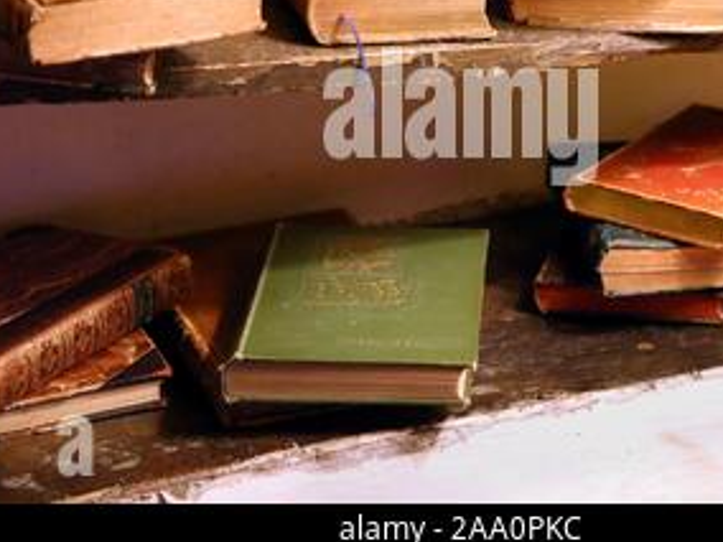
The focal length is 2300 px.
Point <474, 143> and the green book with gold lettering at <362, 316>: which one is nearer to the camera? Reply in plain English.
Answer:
When point <474, 143> and the green book with gold lettering at <362, 316> are compared by distance to the camera, the closer is the green book with gold lettering at <362, 316>.
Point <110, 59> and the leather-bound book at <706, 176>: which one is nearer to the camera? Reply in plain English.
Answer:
When point <110, 59> and the leather-bound book at <706, 176> are compared by distance to the camera, the closer is point <110, 59>.
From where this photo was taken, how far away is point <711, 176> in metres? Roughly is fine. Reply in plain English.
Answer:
The distance from the camera to point <711, 176> is 1.3 m.
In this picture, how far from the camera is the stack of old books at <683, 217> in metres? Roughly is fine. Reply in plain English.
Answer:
The distance between the lens and the stack of old books at <683, 217> is 1.2 m.
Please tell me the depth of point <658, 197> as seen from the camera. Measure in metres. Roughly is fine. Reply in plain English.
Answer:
Point <658, 197> is at a depth of 1.2 m.
